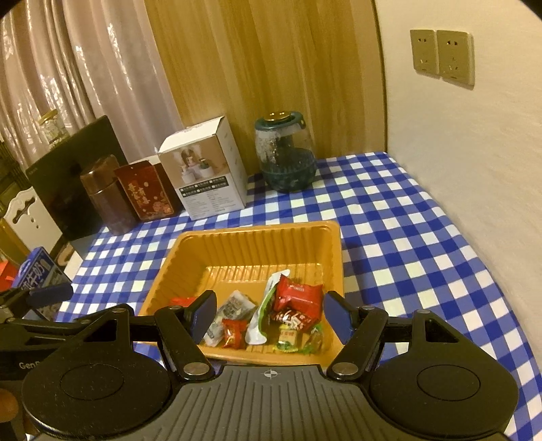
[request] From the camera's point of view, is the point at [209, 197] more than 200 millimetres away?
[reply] yep
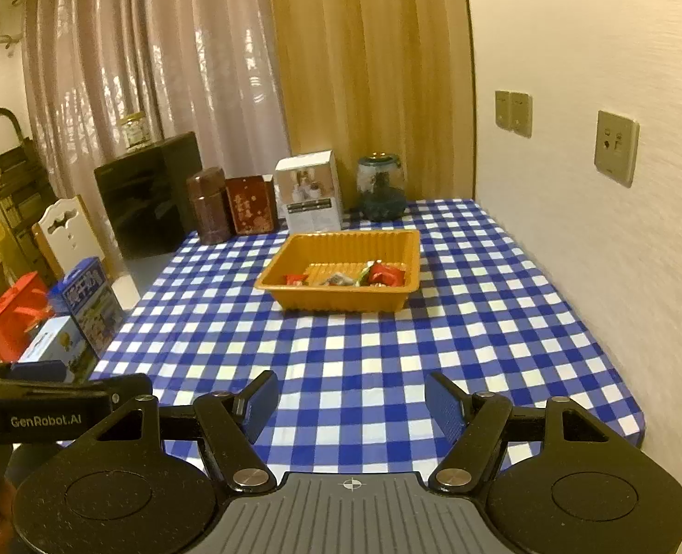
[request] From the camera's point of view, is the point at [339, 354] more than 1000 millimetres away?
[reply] nope
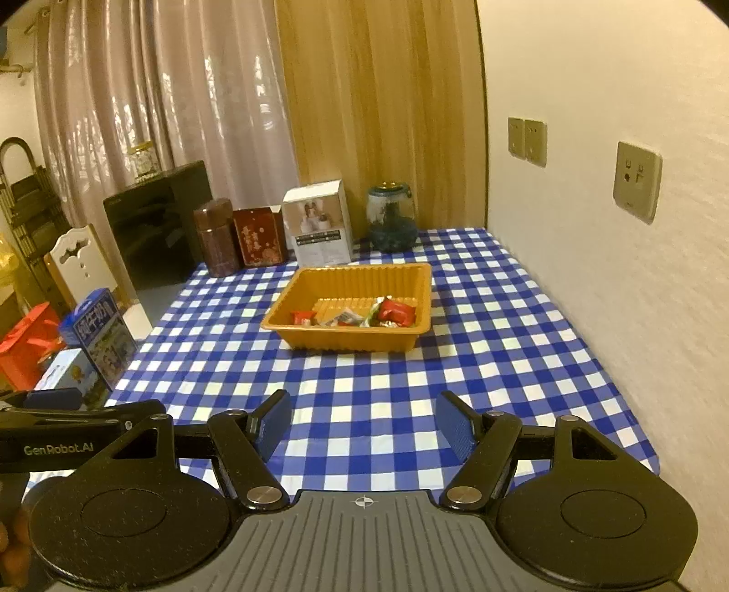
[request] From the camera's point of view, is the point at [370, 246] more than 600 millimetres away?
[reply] yep
